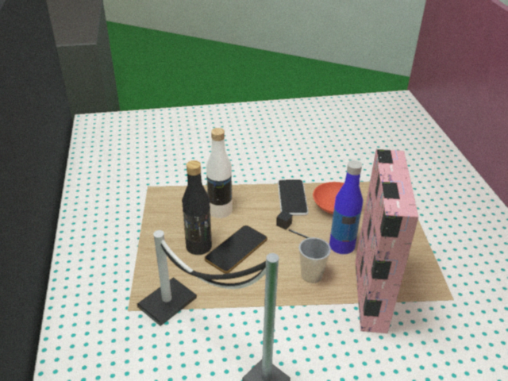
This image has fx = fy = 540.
the box located at <384, 240> to pixel <119, 253> dist	615 millimeters.
more remote of the bottle located at <219, 176> and the box located at <384, 240>	The bottle.
pixel <399, 267> or the phone located at <235, 249> farther away	The phone located at <235, 249>.
farther one between pixel <302, 264> and pixel <266, 352>	Pixel <302, 264>.
